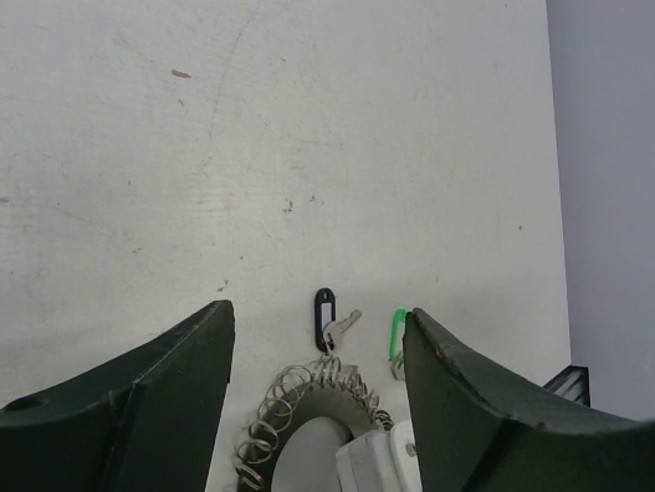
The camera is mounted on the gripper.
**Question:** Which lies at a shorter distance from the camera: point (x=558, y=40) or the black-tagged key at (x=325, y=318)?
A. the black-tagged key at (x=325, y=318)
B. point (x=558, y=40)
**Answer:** A. the black-tagged key at (x=325, y=318)

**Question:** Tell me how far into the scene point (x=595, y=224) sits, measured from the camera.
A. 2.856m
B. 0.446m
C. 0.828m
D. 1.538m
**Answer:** C. 0.828m

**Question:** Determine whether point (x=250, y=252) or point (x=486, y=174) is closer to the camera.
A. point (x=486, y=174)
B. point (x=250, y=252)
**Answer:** B. point (x=250, y=252)

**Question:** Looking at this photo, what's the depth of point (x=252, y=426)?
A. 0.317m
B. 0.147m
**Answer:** A. 0.317m

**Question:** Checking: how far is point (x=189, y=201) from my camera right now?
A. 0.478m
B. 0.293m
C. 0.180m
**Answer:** B. 0.293m

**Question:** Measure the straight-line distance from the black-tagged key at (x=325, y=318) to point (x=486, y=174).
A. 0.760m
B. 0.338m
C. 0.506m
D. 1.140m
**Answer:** B. 0.338m

